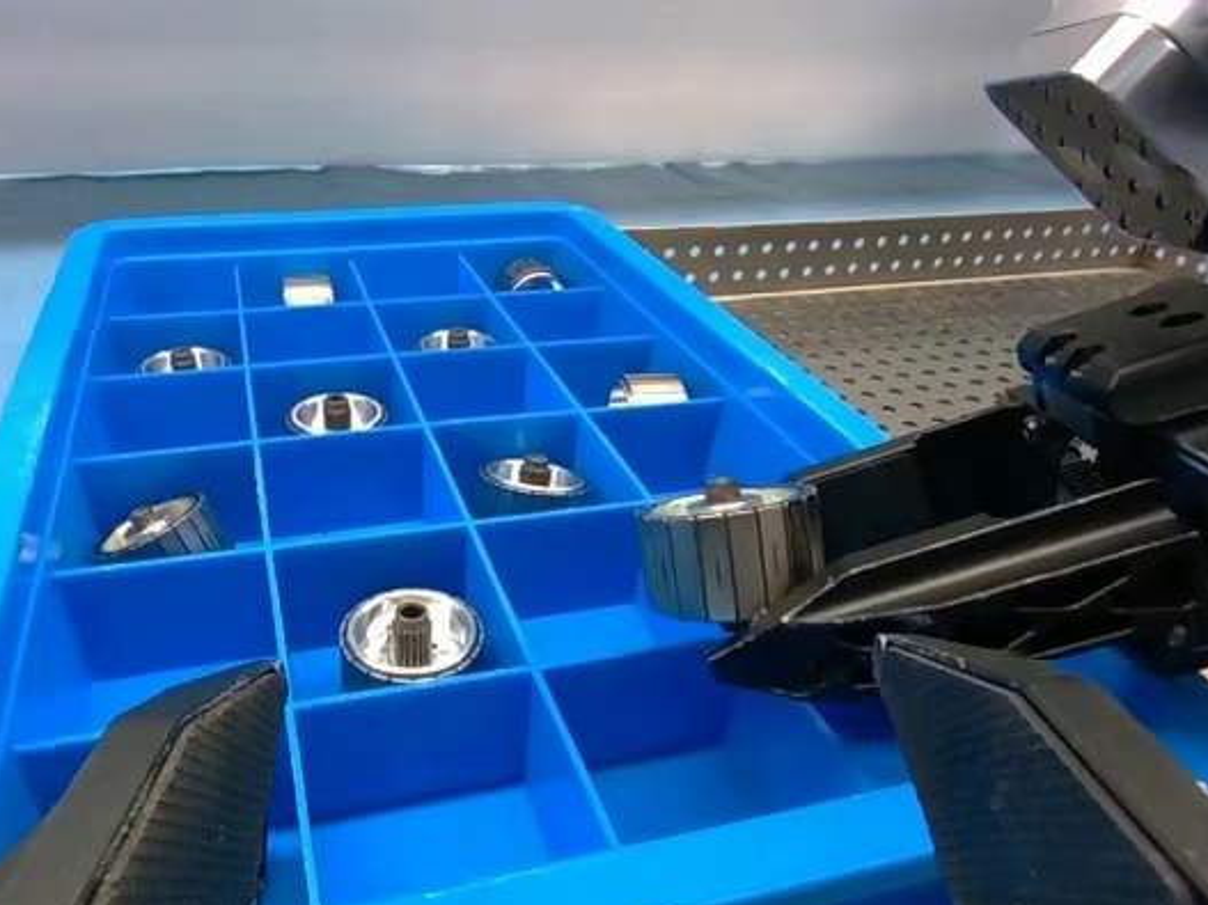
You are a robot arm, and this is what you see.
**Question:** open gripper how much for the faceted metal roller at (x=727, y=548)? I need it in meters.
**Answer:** Close to 0.037 meters.

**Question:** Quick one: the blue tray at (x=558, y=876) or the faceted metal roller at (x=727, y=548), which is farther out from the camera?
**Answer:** The faceted metal roller is the farther one.

